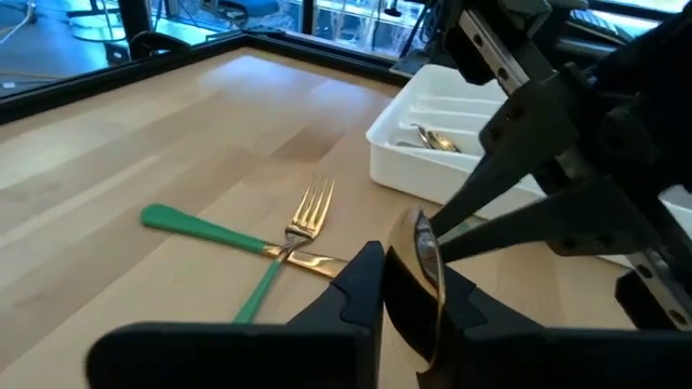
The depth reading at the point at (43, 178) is 294 mm.
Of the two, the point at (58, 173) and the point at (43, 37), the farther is the point at (43, 37).
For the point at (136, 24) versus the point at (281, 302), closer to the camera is the point at (281, 302).
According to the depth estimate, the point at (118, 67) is 467 mm from the camera.
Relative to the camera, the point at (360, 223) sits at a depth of 305 mm.
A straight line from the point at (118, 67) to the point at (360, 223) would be 410 mm long.
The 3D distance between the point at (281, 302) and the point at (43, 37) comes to 4194 mm.
